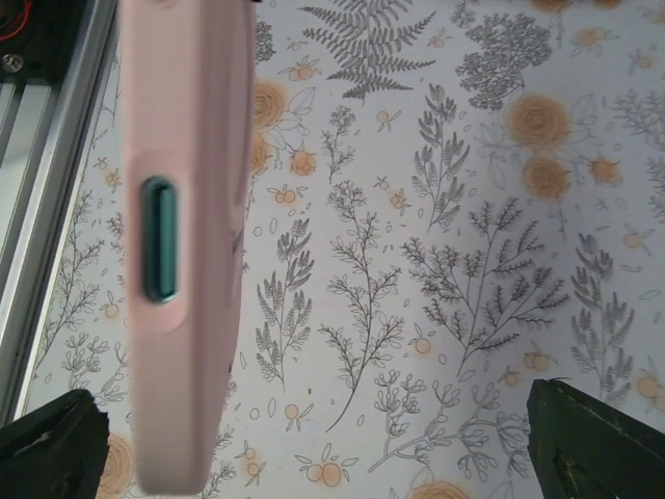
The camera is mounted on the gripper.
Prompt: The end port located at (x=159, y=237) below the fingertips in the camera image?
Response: No

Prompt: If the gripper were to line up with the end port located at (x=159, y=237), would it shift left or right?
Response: Left

